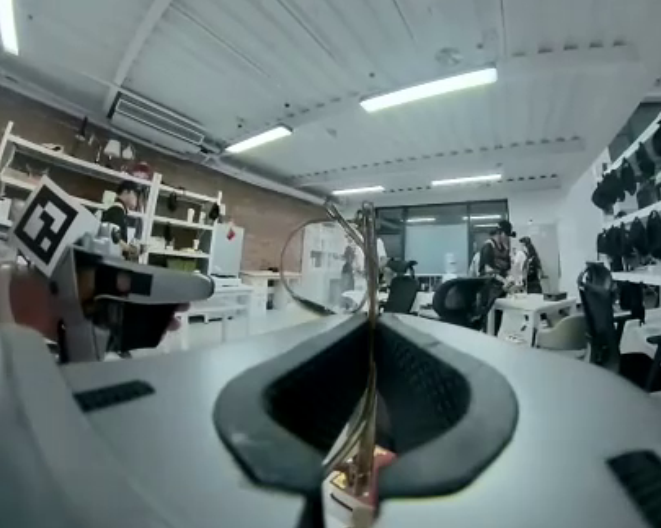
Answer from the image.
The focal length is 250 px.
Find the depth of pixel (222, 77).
Maybe 2.06 metres.
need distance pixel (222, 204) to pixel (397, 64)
3.51 metres
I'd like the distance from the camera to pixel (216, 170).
Close to 4.18 metres.
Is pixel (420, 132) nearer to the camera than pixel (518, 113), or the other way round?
It looks like pixel (518, 113) is nearer.
